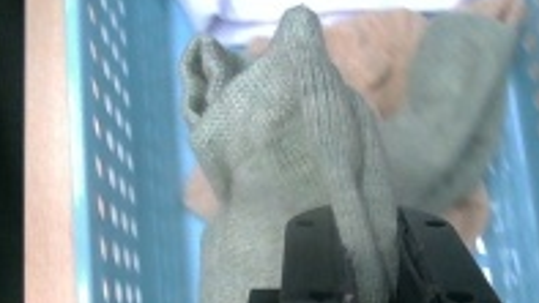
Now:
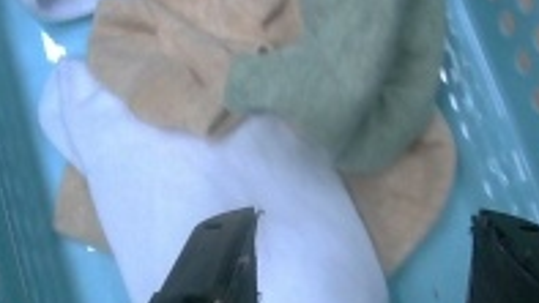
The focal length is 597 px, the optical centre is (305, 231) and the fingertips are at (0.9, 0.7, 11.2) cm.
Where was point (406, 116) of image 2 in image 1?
[462, 182]
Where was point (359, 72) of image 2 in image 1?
[446, 150]
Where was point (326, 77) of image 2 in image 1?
[423, 149]
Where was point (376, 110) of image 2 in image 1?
[446, 177]
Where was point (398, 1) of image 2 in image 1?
[481, 108]
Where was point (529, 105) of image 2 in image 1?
out of view
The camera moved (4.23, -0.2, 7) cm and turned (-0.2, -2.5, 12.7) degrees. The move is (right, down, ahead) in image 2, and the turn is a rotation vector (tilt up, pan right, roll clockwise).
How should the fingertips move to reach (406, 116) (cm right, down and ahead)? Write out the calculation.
Same point in image 1: (462, 182)
Lens distortion: small
With the camera's turn undone = (462, 182) rotated by (0.2, 2.5, -12.7) degrees = (475, 143)
Disparity in x = 475 - 406 = 69 px
Pixels from centre = 475 - 305 = 170 px
Depth = (focal length * move right - pixels from centre * move ahead) / disparity = (597 * 4.23 - 170 * 7) / 69 = (2525.31 - 1190) / 69 = 1335.31 / 69 = 19.4 cm
Right of the camera = (x - centre x) * depth / focal length = (406 - 305) * 19.4 / 597 = 3.3 cm
Down from the camera = (y - centre y) * depth / focal length = (116 - 231) * 19.4 / 597 = -3.7 cm
From the fingertips = (right, down, depth) - fingertips = (3.3, -3.7, 19.4) - (0.9, 0.7, 11.2) = (2.4, -4.4, 8.2) cm
Between the fingers? no
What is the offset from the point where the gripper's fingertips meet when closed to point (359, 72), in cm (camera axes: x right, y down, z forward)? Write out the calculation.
Same point in image 1: (446, 150)
Lens distortion: small
With the camera's turn undone = (446, 150) rotated by (0.2, 2.5, -12.7) degrees = (452, 115)
Disparity in x = 452 - 359 = 93 px
Pixels from centre = 452 - 305 = 147 px
Depth = (focal length * move right - pixels from centre * move ahead) / disparity = (597 * 4.23 - 147 * 7) / 93 = (2525.31 - 1029) / 93 = 1496.31 / 93 = 16.1 cm
Right of the camera = (x - centre x) * depth / focal length = (359 - 305) * 16.1 / 597 = 1.5 cm
Down from the camera = (y - centre y) * depth / focal length = (72 - 231) * 16.1 / 597 = -4.3 cm
From the fingertips = (right, down, depth) - fingertips = (1.5, -4.3, 16.1) - (0.9, 0.7, 11.2) = (0.6, -5.0, 4.9) cm
Between the fingers? no
